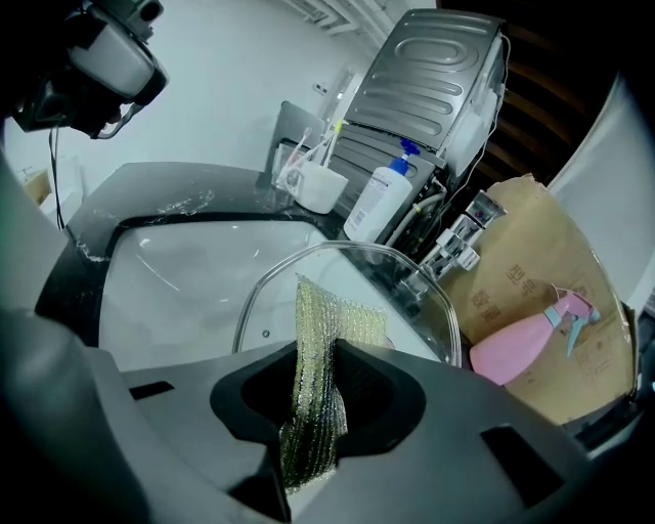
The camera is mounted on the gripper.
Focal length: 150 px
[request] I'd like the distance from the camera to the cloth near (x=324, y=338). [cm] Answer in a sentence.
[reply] The image puts the cloth near (x=324, y=338) at a depth of 10.1 cm.
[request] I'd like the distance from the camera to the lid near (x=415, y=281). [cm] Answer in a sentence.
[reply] The image puts the lid near (x=415, y=281) at a depth of 23.2 cm.
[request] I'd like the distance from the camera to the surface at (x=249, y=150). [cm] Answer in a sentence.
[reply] The image puts the surface at (x=249, y=150) at a depth of 143.5 cm.
